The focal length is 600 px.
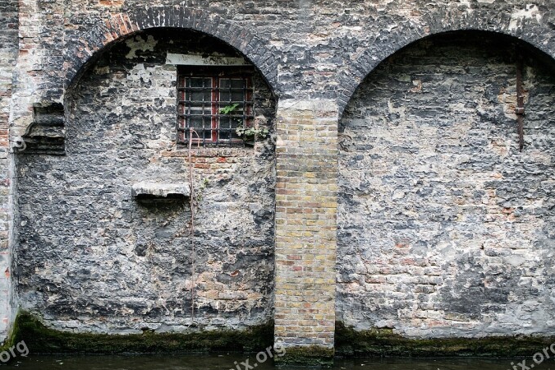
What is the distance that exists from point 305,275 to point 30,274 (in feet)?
10.6

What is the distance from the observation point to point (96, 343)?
6974mm

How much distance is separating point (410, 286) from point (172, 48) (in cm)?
398

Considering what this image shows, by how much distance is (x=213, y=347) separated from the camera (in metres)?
7.10

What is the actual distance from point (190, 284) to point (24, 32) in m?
3.42

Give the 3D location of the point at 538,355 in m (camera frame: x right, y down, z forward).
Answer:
(3.09, 2.01, 7.12)

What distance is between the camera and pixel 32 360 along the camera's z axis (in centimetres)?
669

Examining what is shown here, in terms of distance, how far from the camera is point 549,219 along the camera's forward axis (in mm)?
7167

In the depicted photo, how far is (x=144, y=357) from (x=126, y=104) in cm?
297

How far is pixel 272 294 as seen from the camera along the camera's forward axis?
7.10 m

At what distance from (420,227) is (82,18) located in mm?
4574

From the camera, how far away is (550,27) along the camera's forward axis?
6691 mm

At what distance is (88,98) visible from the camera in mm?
6955

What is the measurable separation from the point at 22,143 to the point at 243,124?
2.54m

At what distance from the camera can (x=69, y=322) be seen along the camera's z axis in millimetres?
6983

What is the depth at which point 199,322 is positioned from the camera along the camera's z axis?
710cm

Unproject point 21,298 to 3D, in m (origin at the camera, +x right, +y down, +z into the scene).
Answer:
(-3.02, 1.34, 6.95)

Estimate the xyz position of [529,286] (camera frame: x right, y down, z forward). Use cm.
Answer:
(301, 121, 720)
